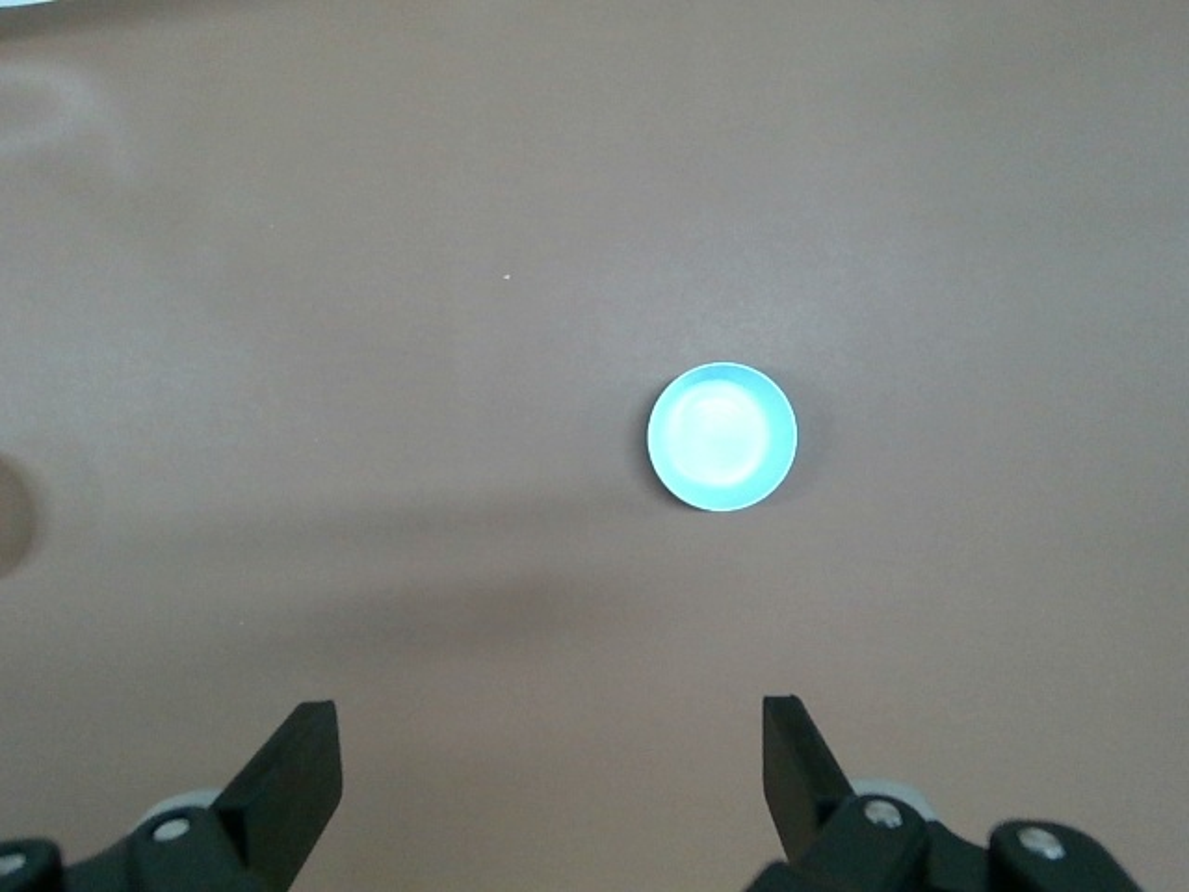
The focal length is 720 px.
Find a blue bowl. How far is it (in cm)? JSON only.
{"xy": [723, 437], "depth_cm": 61.9}
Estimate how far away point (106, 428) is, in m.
0.646
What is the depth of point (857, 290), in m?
0.611
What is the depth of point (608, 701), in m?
0.647
